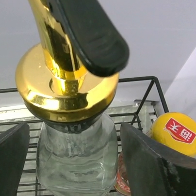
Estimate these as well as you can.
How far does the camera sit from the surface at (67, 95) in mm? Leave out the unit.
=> 79
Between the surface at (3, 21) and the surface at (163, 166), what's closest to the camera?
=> surface at (163, 166)
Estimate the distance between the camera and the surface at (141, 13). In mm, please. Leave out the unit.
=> 306
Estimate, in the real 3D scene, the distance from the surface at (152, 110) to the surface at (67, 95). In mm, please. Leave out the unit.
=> 476
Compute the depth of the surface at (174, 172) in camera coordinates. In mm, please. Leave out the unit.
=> 65
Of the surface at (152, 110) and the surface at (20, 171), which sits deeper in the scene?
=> surface at (152, 110)
